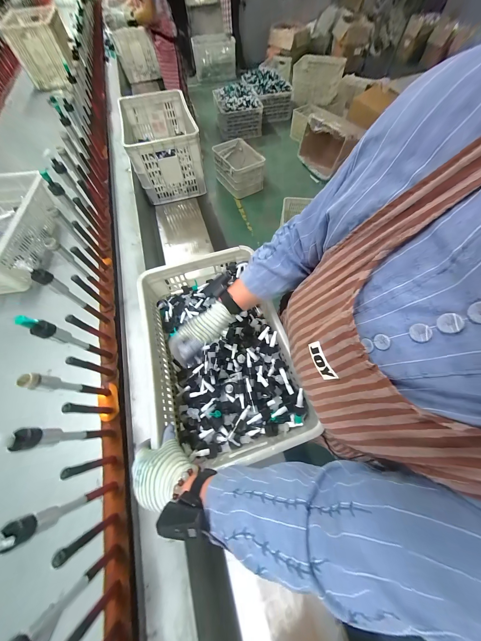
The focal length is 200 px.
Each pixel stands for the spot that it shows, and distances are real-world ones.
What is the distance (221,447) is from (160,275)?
1.631ft

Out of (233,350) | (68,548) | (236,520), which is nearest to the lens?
(236,520)

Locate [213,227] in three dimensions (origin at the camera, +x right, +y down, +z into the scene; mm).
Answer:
(-292, -991, 2162)

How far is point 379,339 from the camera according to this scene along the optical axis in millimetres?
192

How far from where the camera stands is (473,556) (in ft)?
0.435

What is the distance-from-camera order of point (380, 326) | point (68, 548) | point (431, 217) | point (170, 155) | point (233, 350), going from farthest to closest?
1. point (170, 155)
2. point (233, 350)
3. point (68, 548)
4. point (380, 326)
5. point (431, 217)

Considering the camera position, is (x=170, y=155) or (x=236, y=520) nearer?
(x=236, y=520)

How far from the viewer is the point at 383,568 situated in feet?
0.543

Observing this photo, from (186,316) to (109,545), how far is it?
20.94 inches

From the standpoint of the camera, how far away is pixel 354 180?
0.693 ft

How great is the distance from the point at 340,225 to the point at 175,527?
428 millimetres

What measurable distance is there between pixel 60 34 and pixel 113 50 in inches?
25.85

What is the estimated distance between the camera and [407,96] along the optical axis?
0.167m

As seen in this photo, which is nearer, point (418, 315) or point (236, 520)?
point (418, 315)

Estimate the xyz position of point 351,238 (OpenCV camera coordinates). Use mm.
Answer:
(119, -88, 216)

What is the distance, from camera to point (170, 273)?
0.611 m

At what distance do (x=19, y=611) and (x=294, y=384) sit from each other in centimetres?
70.1

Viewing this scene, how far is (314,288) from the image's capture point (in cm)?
27.5

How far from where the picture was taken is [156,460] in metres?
0.362

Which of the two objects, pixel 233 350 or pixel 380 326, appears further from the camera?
pixel 233 350

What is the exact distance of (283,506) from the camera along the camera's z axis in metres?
0.238

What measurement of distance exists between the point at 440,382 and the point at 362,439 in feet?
0.343

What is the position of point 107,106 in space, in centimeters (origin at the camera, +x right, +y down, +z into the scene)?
(-80.6, -130.2, 122.8)
